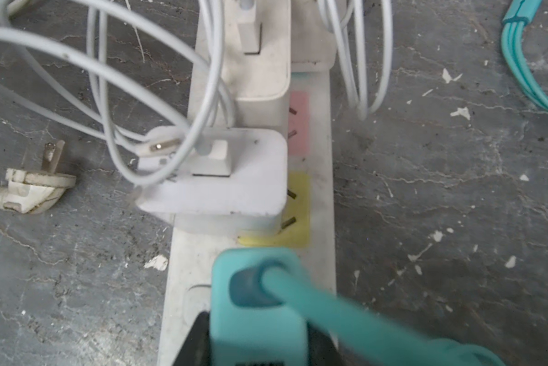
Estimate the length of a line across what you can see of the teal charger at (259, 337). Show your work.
Physical span ≈ 2.5 cm
Opposite edges: (209, 337), (307, 337)
Span in the image = 307 - 209 = 98 px
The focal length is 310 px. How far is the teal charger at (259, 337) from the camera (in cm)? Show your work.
Distance = focal length × physical span / span in the image = 310 × 2.5 / 98 = 7.9 cm
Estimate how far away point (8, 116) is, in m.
0.212
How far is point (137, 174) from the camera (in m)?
0.096
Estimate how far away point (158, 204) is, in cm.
9.8
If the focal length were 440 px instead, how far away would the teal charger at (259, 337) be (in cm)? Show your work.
Distance = focal length × physical span / span in the image = 440 × 2.5 / 98 = 11.2 cm
